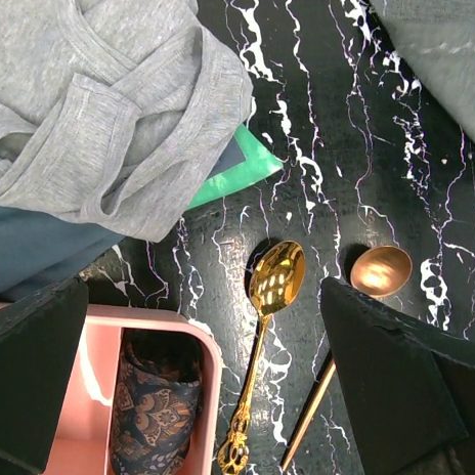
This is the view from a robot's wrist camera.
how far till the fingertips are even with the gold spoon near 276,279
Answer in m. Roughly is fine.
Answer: 0.09 meters
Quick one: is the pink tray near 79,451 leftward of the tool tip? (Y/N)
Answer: Y
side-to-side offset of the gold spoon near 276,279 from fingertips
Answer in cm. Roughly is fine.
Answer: right: 5 centimeters
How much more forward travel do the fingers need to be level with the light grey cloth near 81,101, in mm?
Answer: 148 millimeters
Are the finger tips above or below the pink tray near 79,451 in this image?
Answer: above
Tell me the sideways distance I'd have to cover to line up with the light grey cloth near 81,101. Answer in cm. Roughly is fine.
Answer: left: 8 centimeters
